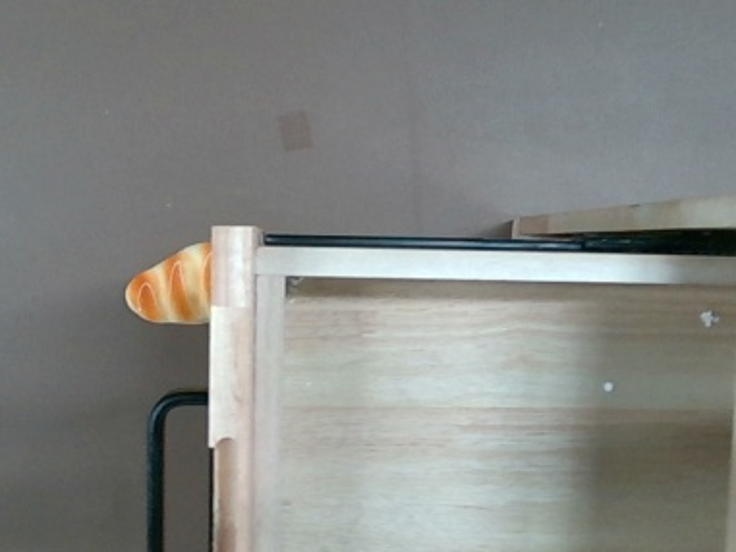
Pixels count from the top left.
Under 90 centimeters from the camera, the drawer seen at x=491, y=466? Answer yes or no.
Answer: Yes
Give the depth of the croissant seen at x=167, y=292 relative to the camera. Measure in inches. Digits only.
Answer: 22.3
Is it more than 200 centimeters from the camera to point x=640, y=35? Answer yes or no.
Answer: No
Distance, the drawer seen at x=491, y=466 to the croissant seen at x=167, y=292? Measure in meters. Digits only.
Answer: 0.284
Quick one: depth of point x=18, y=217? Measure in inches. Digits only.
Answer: 23.0
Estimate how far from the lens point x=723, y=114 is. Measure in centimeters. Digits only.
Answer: 65.1
